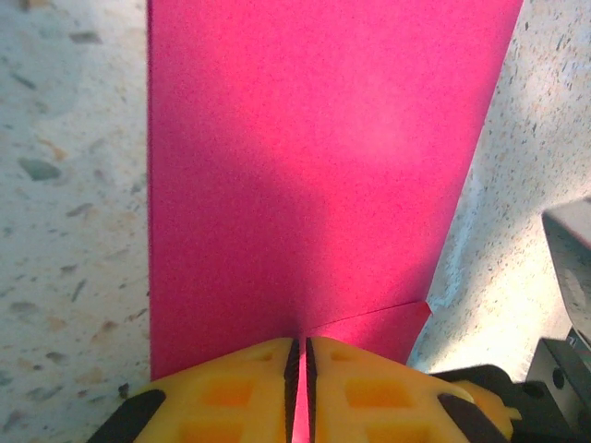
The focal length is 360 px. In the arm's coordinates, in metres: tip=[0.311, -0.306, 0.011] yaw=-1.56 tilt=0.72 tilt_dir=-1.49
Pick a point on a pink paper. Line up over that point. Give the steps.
Pink paper: at (315, 125)
Spot straight below the gripper: (296, 349)
Error right in the image ≈ 0.004 m
Error up in the image ≈ 0.058 m
Image right, in the arm's axes = (cos(yaw), sin(yaw)) = (cos(-1.56), sin(-1.56)) = (0.011, -1.000)
Image up, in the arm's axes = (-sin(yaw), cos(yaw)) = (1.000, 0.011)
Move = error right × image right + error up × image up = 0.004 × (0.011, -1.000) + 0.058 × (1.000, 0.011) = (0.058, -0.003) m
Target = tip + move = (0.311, -0.306) + (0.058, -0.003) = (0.369, -0.309) m
Length of the move = √(0.058² + (-0.003)²) = 0.058 m
Lined up to begin with (within 0.02 m)? 0.058 ≥ 0.02, so no
